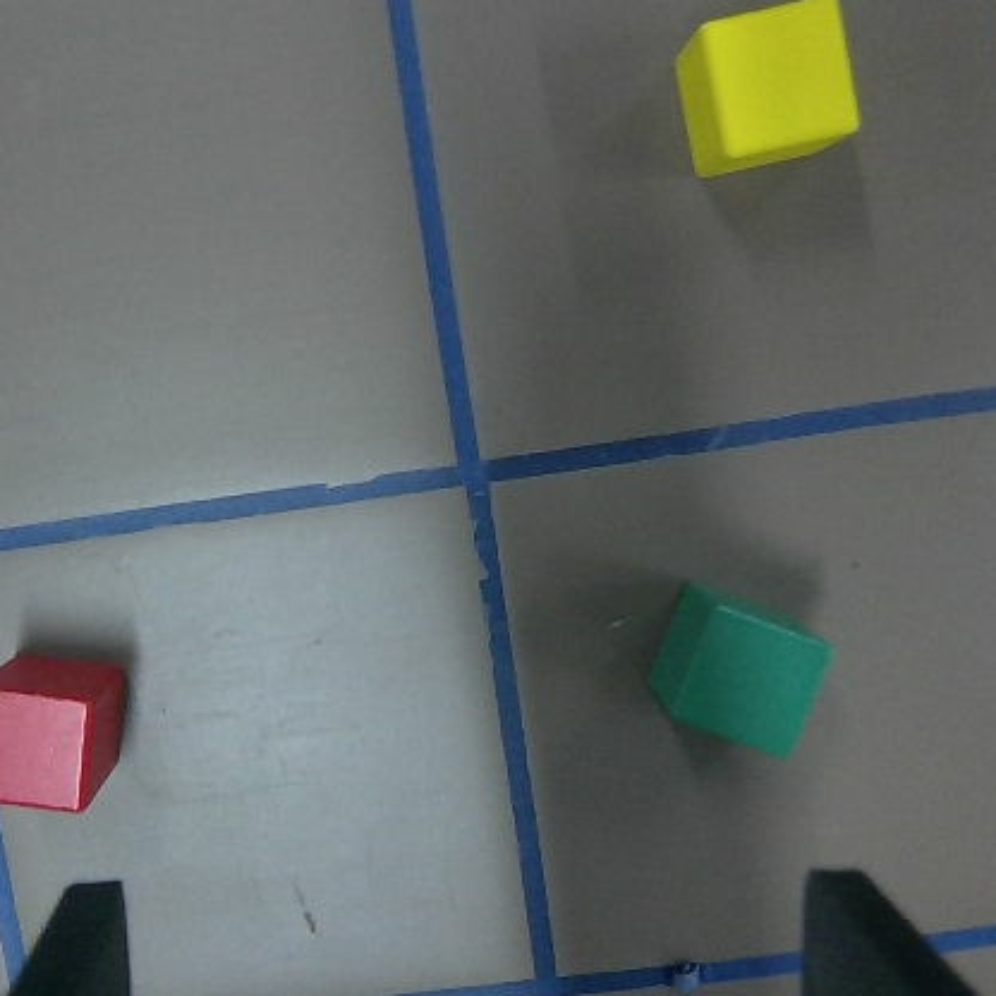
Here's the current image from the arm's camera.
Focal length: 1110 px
Prompt: How much distance separates the camera from the yellow cube?
A: 0.21 meters B: 0.40 meters
Response: B

Prompt: How much distance separates the camera from the red block?
A: 0.28 meters B: 0.44 meters C: 0.17 meters
Response: B

Prompt: For alignment with the red block, what lateral step should the arm take?
A: left: 0.14 meters B: right: 0.14 meters
Response: A

Prompt: What is the lateral distance, with direction, from the gripper tips to the yellow cube?
A: left: 0.13 meters B: right: 0.13 meters
Response: B

